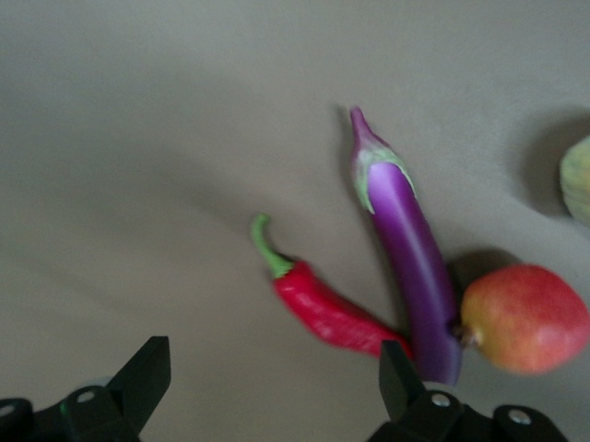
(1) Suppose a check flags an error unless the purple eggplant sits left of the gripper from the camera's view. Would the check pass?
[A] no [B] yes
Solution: A
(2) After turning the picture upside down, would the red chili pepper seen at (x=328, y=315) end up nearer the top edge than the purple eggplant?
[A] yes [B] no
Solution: A
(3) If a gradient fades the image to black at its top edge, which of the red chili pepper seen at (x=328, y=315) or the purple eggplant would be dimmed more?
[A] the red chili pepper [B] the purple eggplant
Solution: B
